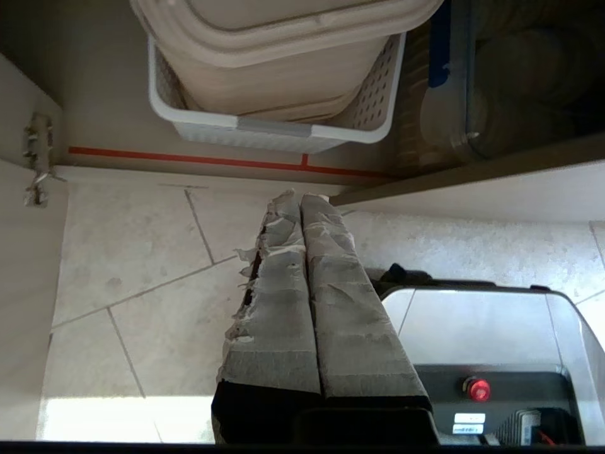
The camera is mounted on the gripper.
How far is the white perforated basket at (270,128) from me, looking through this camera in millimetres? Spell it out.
Four hundred twenty-nine millimetres
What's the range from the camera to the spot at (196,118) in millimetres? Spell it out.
Four hundred millimetres
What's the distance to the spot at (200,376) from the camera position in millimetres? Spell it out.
Six hundred sixty-one millimetres
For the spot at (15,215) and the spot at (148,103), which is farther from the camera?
The spot at (148,103)
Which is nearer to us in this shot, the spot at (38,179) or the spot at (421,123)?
The spot at (38,179)
